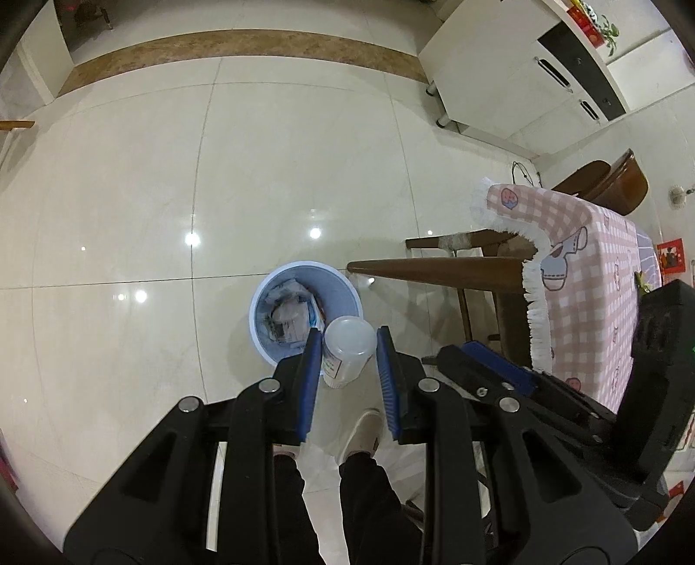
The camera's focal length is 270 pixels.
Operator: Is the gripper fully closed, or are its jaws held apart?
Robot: The gripper is partly open, with its jaws held apart around an object.
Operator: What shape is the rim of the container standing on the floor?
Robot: The rim of the container is circular.
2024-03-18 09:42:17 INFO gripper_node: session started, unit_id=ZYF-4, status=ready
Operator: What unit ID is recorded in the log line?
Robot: ZYF-4
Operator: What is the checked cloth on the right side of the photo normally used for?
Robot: Covering a table
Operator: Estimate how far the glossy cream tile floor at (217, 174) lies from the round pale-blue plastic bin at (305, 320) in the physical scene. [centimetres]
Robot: 53.5 cm
